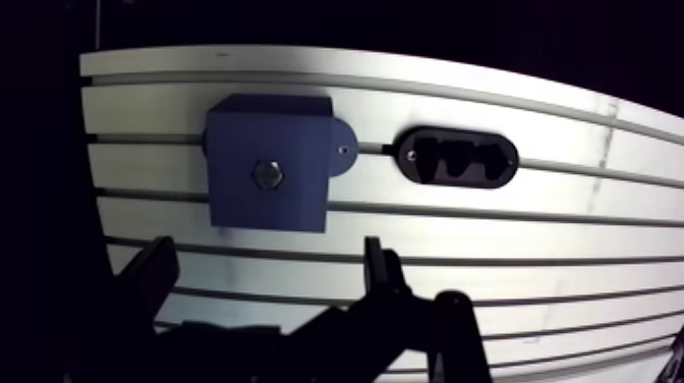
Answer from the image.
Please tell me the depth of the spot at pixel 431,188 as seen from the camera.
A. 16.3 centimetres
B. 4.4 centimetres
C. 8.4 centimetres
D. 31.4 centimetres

D

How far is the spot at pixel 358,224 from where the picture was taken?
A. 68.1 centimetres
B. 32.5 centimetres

B

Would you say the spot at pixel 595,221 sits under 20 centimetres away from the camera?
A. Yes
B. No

B

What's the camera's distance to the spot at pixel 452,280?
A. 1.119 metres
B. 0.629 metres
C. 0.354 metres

C

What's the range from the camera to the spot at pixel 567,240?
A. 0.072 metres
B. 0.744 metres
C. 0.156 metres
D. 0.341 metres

D

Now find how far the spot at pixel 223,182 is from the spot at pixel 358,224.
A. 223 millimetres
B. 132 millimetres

B

